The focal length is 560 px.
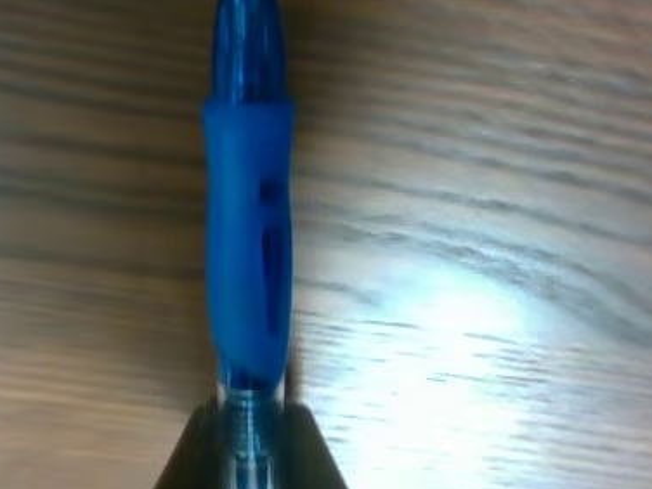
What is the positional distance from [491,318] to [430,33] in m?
0.047

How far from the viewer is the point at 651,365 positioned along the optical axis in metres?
0.104

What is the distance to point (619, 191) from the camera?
89 mm

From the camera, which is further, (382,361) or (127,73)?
(382,361)

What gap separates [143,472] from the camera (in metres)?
0.106

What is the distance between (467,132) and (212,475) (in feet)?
0.188

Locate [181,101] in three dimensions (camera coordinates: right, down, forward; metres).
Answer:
(-0.020, -0.020, 0.076)

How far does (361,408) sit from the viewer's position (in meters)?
0.103

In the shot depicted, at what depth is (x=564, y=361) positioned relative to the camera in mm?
102

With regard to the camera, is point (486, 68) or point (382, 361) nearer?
point (486, 68)

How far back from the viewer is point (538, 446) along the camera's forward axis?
0.111 metres

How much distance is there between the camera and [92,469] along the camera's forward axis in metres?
0.105

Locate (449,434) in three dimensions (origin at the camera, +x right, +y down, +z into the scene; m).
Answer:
(0.022, 0.035, 0.108)

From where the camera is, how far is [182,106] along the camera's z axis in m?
0.076

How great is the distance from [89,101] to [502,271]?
6.7 centimetres

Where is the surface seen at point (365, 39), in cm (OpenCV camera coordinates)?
(0.5, -2.7, 7.5)

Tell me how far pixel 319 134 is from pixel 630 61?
43mm

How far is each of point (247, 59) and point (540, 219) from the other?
0.051 meters

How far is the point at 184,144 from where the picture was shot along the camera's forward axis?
0.258 feet

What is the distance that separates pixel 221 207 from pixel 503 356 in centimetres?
5.7
